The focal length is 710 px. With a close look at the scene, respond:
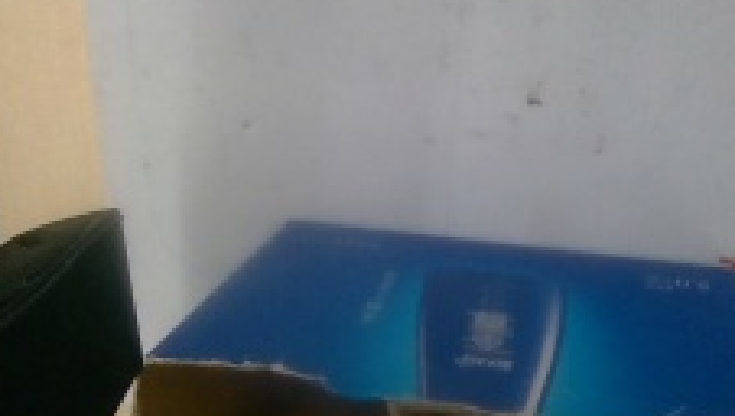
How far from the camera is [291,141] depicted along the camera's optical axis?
394 mm

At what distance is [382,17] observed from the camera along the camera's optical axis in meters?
0.361

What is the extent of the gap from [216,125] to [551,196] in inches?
7.43

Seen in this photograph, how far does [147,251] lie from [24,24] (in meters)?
0.146

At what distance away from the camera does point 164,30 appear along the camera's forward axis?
38.9 centimetres

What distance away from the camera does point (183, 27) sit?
1.267 feet

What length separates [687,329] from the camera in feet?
0.982

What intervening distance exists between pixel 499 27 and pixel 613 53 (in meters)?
0.057

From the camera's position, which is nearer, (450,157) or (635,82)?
(635,82)

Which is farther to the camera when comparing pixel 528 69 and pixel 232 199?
pixel 232 199

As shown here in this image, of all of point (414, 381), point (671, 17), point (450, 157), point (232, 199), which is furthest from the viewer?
point (232, 199)

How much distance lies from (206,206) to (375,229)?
3.99 inches

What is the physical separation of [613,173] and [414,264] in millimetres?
115

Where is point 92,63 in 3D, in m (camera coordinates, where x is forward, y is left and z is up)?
(0.404, 0.153, 0.081)

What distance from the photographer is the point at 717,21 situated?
12.87 inches

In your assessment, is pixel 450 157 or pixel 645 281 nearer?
pixel 645 281

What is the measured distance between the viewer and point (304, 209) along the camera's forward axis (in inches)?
16.01

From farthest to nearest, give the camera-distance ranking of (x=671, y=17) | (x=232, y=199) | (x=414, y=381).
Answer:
(x=232, y=199)
(x=671, y=17)
(x=414, y=381)

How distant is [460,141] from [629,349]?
14.3 cm

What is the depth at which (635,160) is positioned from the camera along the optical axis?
35.7 centimetres

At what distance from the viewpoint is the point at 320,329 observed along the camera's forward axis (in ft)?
0.934

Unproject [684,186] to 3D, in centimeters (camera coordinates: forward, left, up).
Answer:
(35.6, -16.4, 1.1)

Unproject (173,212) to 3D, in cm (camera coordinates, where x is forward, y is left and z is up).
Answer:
(42.6, 11.4, -0.3)
